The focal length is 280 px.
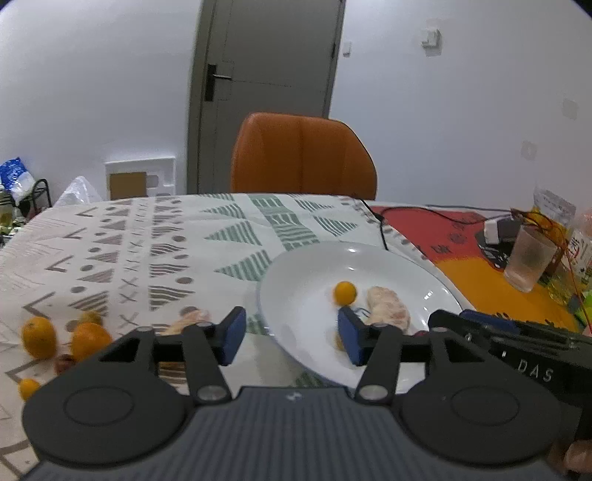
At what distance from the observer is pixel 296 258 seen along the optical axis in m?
0.30

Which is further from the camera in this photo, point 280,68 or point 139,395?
point 280,68

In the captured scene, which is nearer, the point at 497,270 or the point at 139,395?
the point at 139,395

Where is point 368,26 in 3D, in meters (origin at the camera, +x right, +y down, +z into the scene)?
(0.421, -1.246, 1.136)

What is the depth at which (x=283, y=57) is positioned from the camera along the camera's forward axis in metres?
1.40

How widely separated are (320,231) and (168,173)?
1.42 metres

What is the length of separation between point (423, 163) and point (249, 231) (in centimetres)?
91.2

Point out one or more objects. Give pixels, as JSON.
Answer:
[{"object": "brownish fruit", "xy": [339, 340]}]

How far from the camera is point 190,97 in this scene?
1356mm

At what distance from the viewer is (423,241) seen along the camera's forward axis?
478 millimetres

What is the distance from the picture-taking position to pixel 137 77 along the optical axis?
1174 millimetres

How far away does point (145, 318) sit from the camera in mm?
231

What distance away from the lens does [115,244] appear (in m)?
0.32

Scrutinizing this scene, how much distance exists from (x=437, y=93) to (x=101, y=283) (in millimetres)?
1175

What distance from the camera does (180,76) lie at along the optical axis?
4.163 ft

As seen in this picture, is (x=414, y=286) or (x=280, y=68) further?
(x=280, y=68)

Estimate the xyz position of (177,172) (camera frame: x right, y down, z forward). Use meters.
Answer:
(-0.720, -0.461, 1.556)

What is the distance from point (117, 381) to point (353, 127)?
1.62 meters
